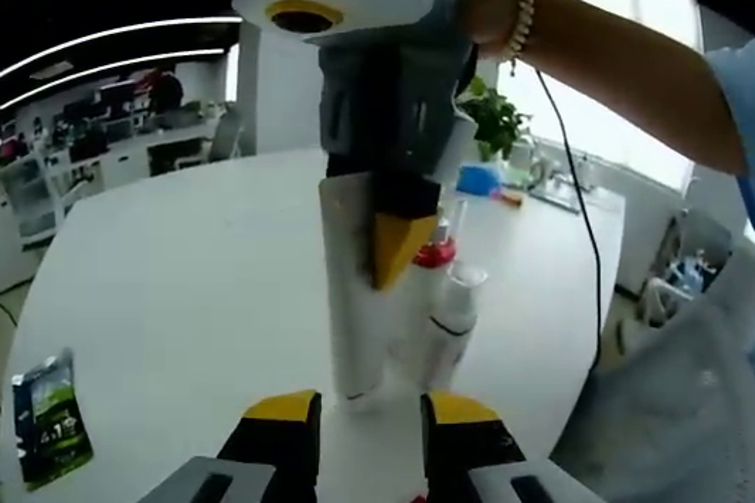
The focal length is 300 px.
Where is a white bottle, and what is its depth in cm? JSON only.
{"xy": [449, 323], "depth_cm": 20.0}
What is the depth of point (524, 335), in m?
0.316
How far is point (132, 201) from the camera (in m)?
0.600
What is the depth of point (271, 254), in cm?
42.8
